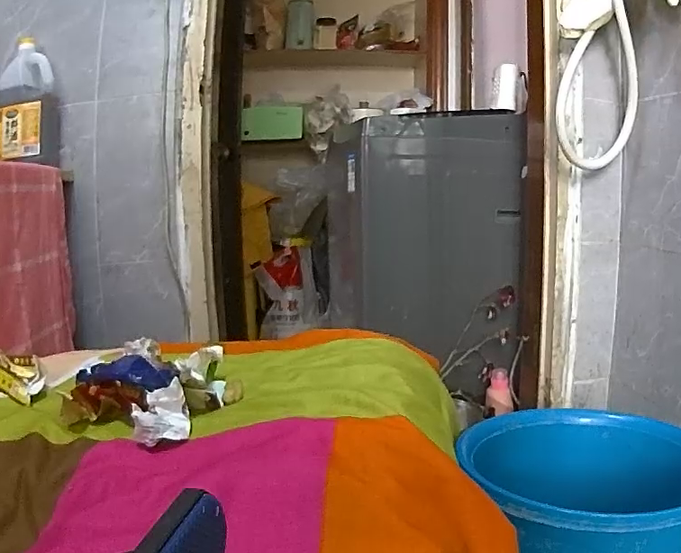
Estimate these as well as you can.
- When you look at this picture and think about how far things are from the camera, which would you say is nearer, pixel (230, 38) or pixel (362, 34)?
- pixel (230, 38)
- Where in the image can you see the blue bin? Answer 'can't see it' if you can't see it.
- (592, 543)
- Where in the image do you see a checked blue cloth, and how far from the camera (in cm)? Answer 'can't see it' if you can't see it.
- can't see it
